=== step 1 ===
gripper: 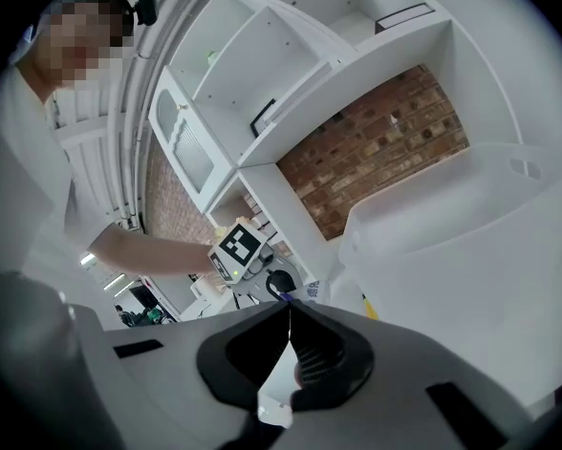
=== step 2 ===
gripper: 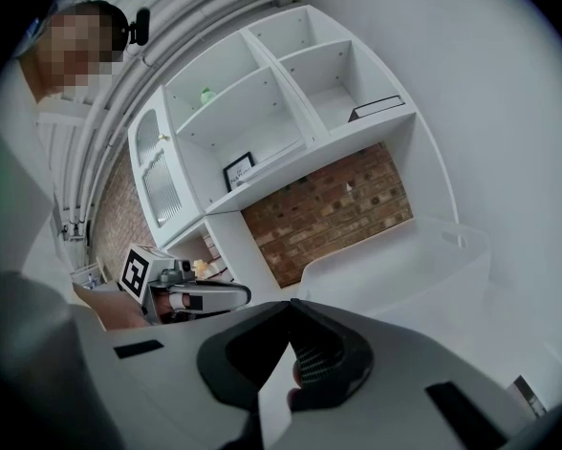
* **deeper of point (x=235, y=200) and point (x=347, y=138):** point (x=235, y=200)
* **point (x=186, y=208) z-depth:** 42 centimeters
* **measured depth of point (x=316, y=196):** 64 centimeters
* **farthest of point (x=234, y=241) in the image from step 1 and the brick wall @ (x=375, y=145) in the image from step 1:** the brick wall @ (x=375, y=145) in the image from step 1
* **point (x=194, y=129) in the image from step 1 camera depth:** 40 centimeters
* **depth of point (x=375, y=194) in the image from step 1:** 30 centimeters
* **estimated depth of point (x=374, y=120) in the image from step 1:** 41 centimeters
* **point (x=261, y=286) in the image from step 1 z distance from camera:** 23 centimeters
